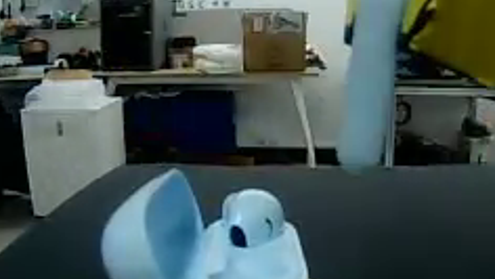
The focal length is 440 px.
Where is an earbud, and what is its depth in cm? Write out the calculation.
Location: (252, 210)
Opposite edges: (223, 218), (284, 218)
Span in the image = 284 − 223 = 61 px
Real span ≈ 1.5 cm
Depth = focal length × real span / span in the image = 440 × 1.5 / 61 = 10.8 cm
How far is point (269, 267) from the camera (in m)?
0.094
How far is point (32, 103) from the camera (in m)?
2.038
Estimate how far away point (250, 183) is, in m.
0.578
